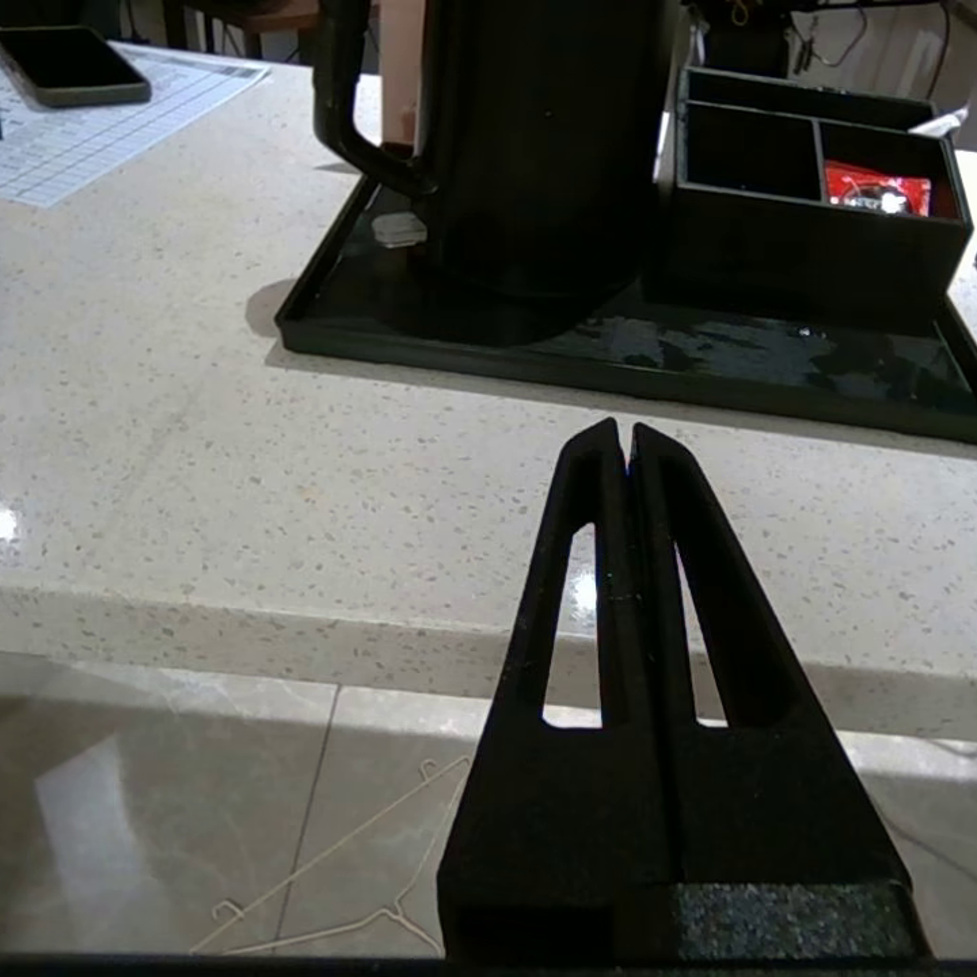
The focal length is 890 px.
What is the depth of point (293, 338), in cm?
41.2
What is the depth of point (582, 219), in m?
0.457
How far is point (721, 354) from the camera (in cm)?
46.1
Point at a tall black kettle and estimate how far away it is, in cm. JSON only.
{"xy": [544, 69], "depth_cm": 40.7}
